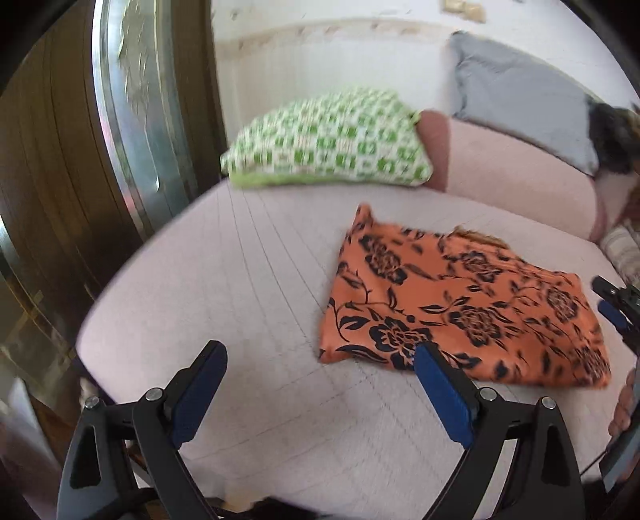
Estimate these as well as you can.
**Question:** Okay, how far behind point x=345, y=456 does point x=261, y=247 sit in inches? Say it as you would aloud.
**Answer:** nine inches

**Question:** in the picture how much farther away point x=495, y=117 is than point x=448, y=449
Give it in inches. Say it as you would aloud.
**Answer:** fourteen inches

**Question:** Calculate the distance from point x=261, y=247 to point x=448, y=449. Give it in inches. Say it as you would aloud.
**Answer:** fifteen inches

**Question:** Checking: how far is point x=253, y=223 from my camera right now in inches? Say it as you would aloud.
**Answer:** nineteen inches

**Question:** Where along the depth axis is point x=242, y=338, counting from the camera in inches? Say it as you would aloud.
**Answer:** eleven inches

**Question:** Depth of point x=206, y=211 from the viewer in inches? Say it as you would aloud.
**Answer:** twenty-one inches

